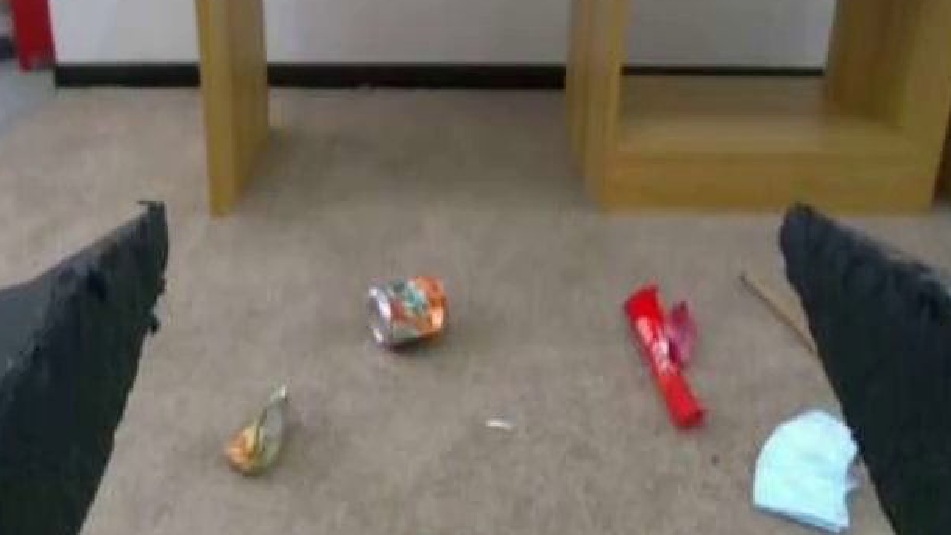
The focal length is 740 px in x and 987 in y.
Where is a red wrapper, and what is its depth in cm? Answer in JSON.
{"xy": [663, 357], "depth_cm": 91.2}
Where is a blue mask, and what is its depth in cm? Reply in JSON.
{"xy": [808, 468], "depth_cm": 76.0}
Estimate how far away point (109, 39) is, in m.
1.832
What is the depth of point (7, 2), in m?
2.032
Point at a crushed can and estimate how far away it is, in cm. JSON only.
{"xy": [407, 312], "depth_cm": 96.5}
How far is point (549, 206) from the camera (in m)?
1.319
